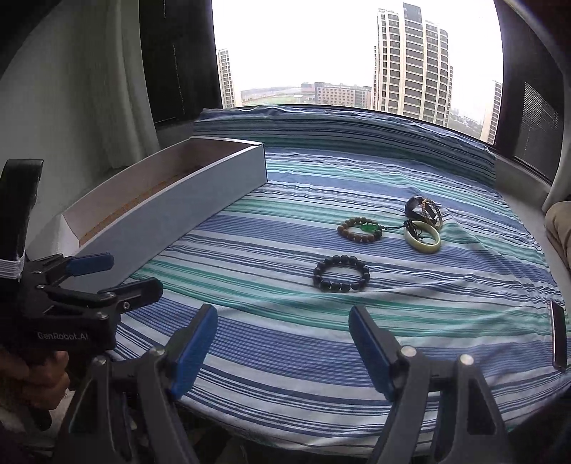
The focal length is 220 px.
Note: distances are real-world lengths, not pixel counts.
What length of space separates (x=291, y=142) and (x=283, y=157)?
4.43 inches

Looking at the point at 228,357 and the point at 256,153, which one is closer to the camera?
the point at 228,357

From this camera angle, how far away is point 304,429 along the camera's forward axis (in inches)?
6.19

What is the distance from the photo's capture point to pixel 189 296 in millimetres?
284

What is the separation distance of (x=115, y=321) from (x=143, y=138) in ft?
3.362

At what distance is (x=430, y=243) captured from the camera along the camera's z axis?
0.330 m

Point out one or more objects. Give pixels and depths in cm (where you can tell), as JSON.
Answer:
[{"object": "black bead bracelet", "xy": [341, 273]}, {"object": "pale jade bangle", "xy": [422, 236]}, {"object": "green charm", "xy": [371, 227], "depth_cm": 36.3}, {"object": "striped bolster", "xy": [343, 129], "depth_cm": 63.1}, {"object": "white box", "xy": [200, 200], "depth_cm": 38.2}]

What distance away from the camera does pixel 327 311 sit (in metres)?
0.259

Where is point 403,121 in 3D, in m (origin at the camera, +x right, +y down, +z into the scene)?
(0.415, -0.428, 0.577)

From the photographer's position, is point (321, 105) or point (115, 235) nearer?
point (115, 235)

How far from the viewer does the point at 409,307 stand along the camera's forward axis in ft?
0.816

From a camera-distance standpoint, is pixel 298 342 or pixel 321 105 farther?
pixel 321 105

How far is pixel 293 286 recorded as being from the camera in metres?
0.291

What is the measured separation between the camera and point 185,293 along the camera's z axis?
28.8 cm

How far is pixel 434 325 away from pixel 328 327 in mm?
146

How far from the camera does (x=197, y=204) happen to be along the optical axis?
0.381 meters

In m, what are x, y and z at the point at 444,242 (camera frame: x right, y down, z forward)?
(0.304, -0.007, 0.329)

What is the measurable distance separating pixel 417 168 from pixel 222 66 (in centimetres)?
88.7
